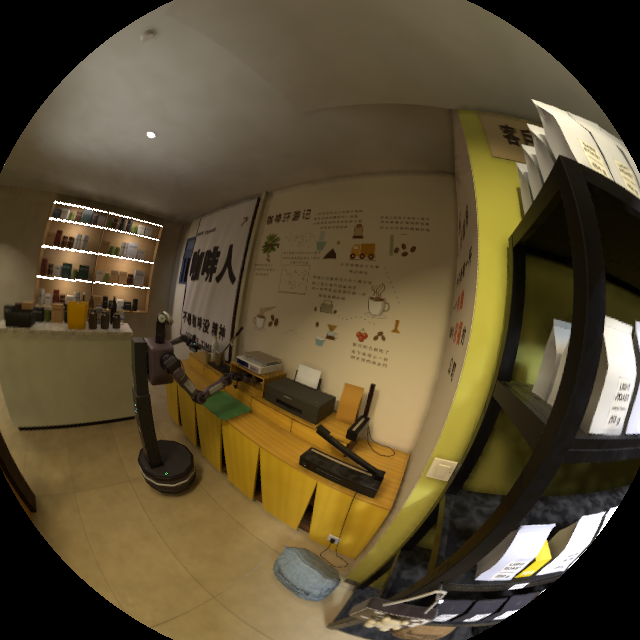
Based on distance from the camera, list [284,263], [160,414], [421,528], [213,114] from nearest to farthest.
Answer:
[421,528]
[213,114]
[284,263]
[160,414]

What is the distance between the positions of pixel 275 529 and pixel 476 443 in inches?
62.13

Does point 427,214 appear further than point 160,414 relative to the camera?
No

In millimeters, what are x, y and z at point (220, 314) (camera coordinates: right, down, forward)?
(-1161, -64, 2290)

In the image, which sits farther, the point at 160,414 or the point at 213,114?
the point at 160,414

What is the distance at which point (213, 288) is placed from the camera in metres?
2.37

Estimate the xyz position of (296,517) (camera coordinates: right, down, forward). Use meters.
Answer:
(-0.165, 1.387, 1.025)

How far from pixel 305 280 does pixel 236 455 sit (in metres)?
1.54

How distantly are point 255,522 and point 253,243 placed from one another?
259.0 cm

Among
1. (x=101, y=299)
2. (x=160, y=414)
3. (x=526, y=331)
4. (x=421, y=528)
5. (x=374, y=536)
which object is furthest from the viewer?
(x=101, y=299)

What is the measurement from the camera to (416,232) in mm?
1305

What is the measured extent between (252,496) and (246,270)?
2.14 meters

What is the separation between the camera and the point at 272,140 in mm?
1173

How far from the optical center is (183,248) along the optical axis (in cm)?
319.2

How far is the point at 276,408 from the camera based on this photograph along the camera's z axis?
4.785ft

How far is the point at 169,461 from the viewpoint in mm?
1148

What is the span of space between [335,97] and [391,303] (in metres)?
1.34

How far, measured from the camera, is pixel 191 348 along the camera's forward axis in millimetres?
1572

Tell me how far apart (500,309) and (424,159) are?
4.346 feet

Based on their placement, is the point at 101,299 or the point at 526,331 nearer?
the point at 526,331

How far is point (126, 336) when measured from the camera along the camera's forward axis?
158.2cm

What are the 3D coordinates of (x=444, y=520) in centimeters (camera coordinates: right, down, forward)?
(34.0, 54.7, 31.8)

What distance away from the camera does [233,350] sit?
2153mm
